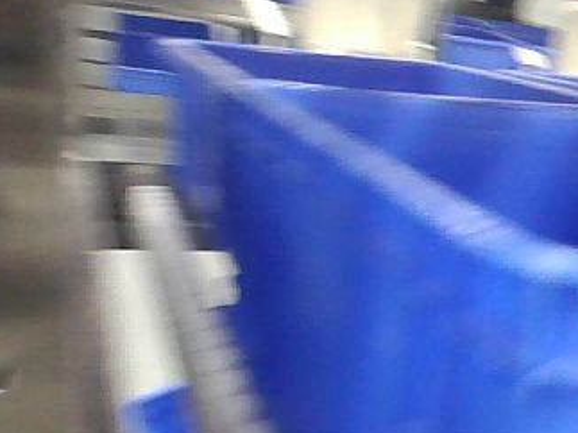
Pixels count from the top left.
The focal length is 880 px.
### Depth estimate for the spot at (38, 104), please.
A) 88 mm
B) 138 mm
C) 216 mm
C

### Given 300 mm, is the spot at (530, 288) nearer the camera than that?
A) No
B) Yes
B

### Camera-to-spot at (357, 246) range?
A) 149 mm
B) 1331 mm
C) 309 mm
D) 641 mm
C

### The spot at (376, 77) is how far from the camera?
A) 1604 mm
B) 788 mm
B

